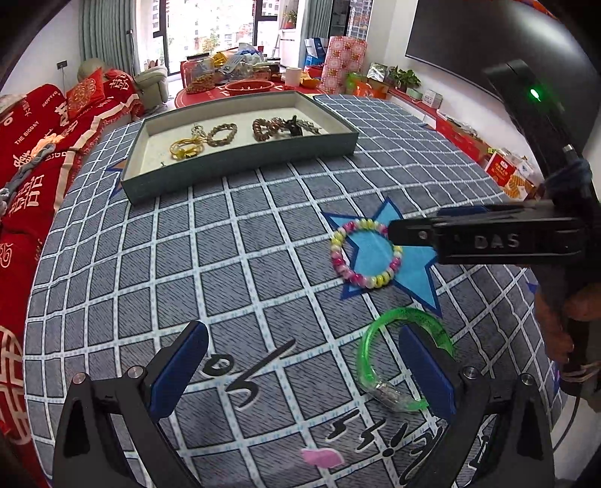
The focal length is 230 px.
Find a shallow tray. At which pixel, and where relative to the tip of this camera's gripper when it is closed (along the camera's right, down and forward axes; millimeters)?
(240, 160), offset (-68, -140, 101)

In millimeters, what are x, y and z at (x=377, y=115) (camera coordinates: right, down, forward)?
(163, -311, 424)

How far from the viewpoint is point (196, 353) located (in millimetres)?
93

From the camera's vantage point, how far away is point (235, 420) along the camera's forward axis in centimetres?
11.1

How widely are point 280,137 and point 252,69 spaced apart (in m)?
0.98

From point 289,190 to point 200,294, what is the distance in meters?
0.14

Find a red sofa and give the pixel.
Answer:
[34, 131]

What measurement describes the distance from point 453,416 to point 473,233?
0.262 feet

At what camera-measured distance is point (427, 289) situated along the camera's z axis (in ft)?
0.59

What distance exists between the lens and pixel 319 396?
0.13 meters

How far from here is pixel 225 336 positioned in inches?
5.65

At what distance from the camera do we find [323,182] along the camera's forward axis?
0.809 ft

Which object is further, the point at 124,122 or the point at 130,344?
the point at 124,122

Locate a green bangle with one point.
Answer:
(402, 351)

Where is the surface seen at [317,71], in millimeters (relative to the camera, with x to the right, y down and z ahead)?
(172, -2167, 2075)

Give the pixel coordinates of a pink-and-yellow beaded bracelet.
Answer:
(363, 253)

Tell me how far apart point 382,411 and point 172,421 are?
13.7 cm

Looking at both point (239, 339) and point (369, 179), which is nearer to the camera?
point (239, 339)

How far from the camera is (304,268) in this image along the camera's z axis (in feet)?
0.59

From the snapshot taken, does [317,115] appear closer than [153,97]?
Yes

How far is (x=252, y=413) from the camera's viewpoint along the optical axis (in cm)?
11.6
